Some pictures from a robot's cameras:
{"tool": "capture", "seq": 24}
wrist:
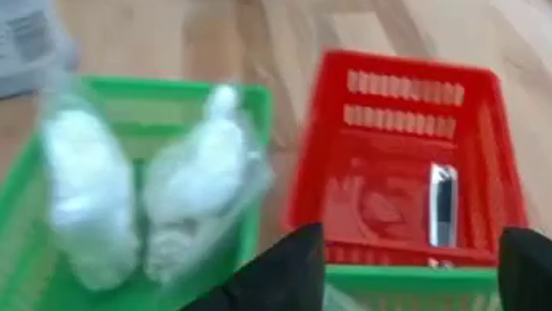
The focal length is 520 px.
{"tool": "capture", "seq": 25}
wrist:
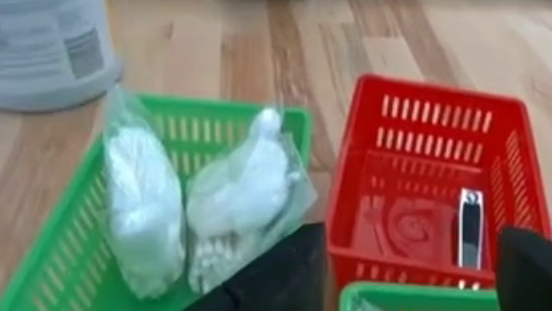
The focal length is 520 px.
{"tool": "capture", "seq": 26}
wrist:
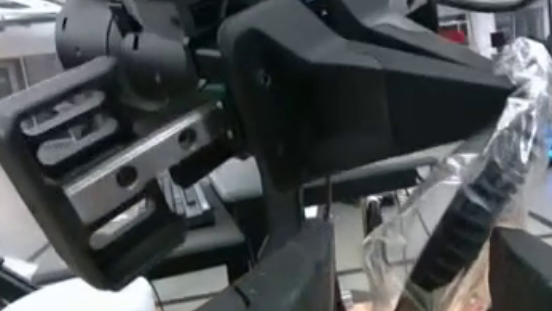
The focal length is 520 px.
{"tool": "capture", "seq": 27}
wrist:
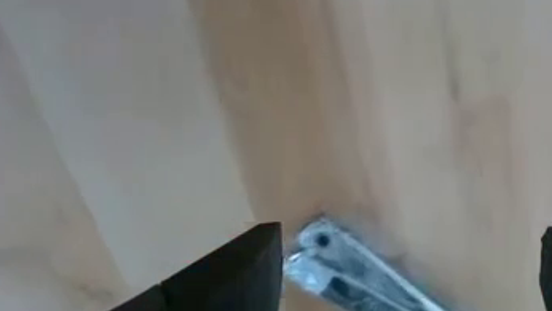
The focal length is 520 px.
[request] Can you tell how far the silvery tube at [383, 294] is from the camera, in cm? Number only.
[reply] 16.6
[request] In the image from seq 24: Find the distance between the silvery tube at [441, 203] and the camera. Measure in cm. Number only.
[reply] 30.0
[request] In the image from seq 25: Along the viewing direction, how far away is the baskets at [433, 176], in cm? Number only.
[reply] 35.2
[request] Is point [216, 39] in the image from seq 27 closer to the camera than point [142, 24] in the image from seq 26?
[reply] yes
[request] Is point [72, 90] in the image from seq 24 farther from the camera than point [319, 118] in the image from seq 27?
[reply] yes
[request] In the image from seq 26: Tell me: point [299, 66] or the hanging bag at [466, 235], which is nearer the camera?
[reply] hanging bag at [466, 235]
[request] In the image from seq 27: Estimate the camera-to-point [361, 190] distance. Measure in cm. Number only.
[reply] 15.8
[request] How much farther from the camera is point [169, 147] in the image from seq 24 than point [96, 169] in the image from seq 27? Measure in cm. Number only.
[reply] 14.3
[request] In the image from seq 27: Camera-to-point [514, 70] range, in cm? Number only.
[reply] 14.4
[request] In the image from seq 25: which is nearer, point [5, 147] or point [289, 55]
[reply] point [5, 147]
